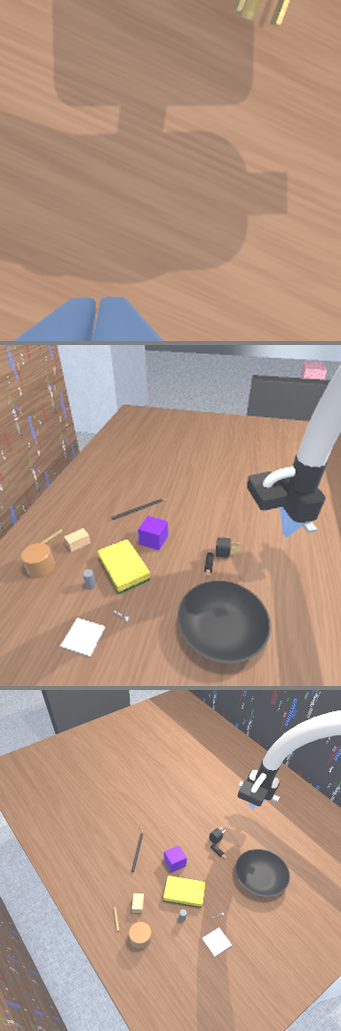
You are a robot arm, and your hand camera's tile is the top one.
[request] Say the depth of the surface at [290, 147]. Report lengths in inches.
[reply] roughly 7.1 in
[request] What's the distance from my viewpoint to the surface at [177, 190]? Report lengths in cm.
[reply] roughly 18.1 cm
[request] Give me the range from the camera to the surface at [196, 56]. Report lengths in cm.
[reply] roughly 16.8 cm
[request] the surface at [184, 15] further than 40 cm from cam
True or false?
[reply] false
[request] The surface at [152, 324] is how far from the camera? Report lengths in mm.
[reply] roughly 195 mm
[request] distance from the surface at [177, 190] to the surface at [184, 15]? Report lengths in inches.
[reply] roughly 2.5 in
